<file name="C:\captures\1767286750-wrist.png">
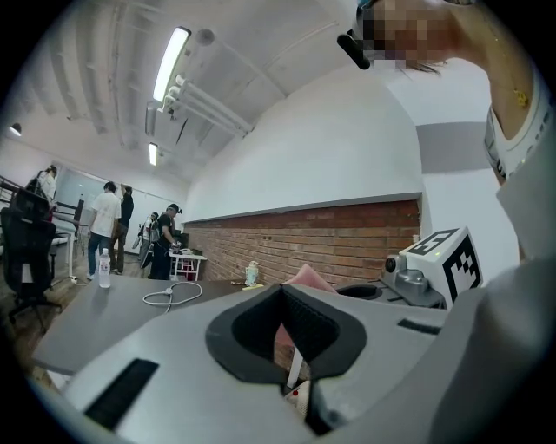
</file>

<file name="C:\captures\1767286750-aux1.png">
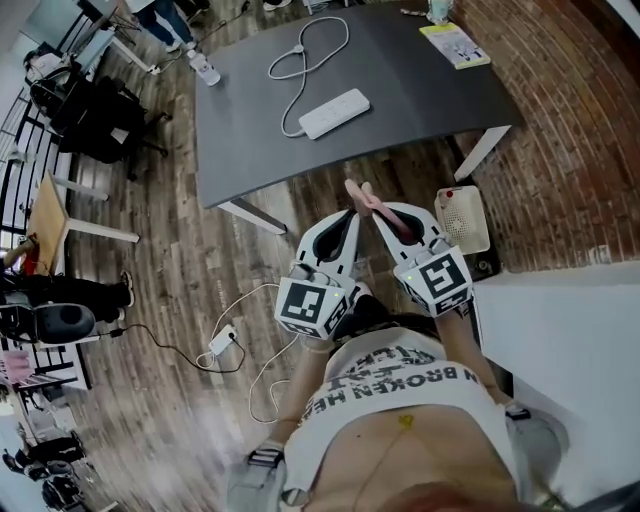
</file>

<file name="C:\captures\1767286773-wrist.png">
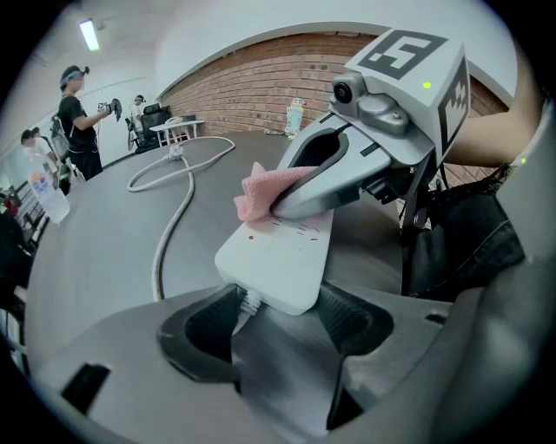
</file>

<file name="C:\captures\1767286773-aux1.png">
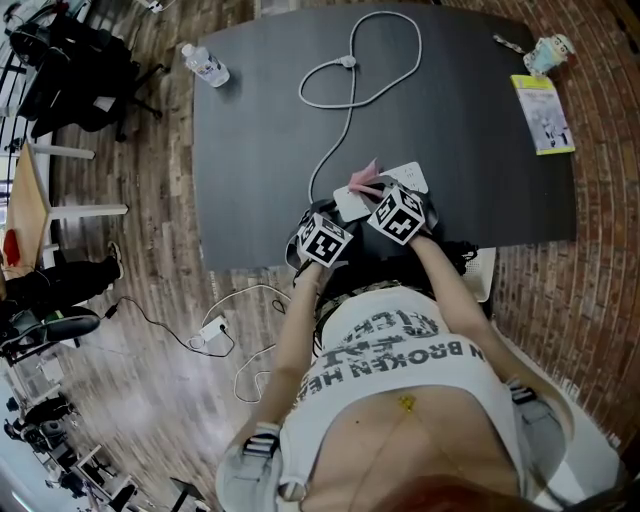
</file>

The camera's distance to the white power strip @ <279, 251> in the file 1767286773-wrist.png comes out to 10.5 cm.
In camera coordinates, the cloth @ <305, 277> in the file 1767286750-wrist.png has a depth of 12.0 cm.
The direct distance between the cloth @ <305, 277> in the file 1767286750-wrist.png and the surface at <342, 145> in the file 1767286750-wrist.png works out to 95.4 cm.
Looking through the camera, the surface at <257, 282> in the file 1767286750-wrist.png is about 118.5 cm away.
